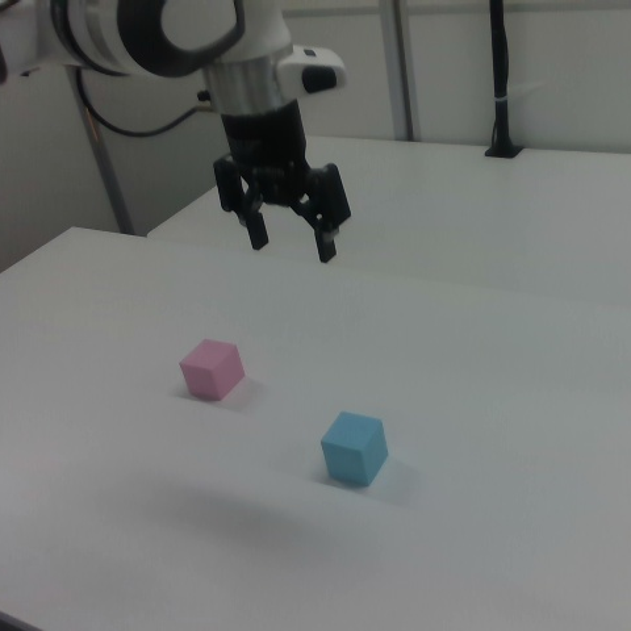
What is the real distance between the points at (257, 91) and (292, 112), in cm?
4.8
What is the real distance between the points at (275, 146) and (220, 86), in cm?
7.4
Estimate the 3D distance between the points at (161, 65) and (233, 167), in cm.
20.0
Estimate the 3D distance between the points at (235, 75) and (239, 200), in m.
0.178
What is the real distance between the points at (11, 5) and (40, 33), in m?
0.030
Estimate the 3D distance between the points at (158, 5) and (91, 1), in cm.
6.2
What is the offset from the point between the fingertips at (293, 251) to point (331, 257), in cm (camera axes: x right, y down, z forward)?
4.3, 0.8, -3.4
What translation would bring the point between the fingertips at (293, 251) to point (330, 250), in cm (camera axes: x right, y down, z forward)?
4.2, 0.2, -4.0
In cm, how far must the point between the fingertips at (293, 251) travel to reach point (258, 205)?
6.3
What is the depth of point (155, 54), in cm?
62.7
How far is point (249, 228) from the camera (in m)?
0.859
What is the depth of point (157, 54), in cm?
62.7
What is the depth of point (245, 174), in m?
0.816
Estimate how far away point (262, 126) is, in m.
0.744
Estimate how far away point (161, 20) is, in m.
0.613
